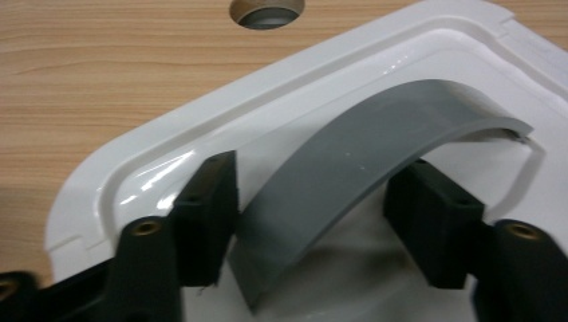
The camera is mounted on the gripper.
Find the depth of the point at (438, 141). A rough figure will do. 7 centimetres
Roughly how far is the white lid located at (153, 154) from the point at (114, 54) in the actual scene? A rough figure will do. 9 centimetres
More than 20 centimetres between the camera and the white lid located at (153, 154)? no
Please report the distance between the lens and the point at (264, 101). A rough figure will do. 15 centimetres
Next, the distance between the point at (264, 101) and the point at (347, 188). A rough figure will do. 9 centimetres
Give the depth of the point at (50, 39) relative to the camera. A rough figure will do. 19 centimetres
